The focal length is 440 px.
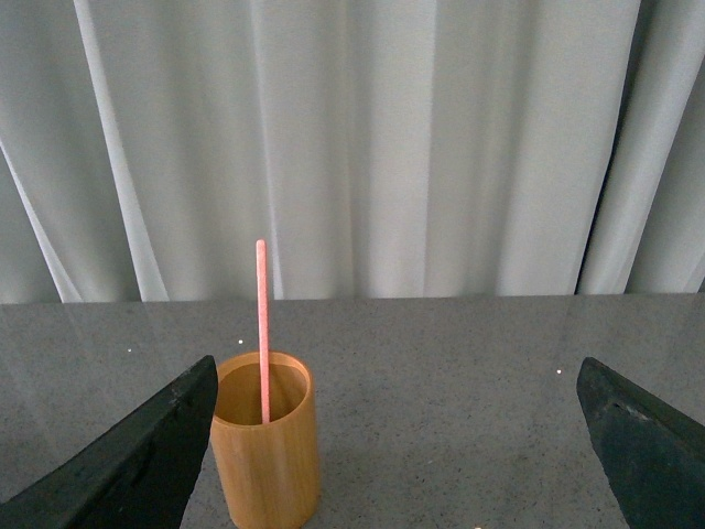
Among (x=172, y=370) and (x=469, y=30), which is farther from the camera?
(x=172, y=370)

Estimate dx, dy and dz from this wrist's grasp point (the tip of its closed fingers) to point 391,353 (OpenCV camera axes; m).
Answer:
(0.040, 0.080, 0.444)

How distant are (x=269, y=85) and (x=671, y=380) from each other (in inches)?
22.45

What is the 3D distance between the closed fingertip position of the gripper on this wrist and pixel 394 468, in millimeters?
344

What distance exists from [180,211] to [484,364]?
0.437 metres

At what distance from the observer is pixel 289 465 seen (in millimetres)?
310

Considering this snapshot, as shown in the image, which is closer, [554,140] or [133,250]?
[554,140]

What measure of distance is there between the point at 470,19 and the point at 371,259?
0.324 m

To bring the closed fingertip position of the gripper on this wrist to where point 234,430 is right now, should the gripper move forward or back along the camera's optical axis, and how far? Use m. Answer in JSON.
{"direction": "forward", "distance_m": 0.185}

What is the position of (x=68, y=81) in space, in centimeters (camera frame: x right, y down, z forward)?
(-34.5, -23.0, 52.7)

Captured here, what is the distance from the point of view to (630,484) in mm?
83

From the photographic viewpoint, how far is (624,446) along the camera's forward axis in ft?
0.277

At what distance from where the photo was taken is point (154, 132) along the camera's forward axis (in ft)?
1.727

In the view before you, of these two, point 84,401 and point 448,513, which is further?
point 84,401

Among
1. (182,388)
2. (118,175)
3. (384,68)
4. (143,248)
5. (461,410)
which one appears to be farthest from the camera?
(143,248)

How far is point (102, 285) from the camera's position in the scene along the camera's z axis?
0.648m

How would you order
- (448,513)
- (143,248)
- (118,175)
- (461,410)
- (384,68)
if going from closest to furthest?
(448,513) < (461,410) < (384,68) < (118,175) < (143,248)

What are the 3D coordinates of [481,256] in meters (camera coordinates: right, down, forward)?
(0.188, -0.020, 0.640)

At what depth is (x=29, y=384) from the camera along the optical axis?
1.672 ft

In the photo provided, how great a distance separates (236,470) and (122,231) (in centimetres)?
46.1

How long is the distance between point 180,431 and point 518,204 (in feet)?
1.901

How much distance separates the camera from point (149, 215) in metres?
0.574

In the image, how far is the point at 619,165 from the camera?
0.560 metres

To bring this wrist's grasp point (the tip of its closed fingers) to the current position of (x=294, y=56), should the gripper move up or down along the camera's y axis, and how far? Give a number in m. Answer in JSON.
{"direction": "up", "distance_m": 0.261}

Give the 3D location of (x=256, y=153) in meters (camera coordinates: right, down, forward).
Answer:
(-0.127, -0.153, 0.577)

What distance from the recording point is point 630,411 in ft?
0.270

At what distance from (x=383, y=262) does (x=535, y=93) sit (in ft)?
0.950
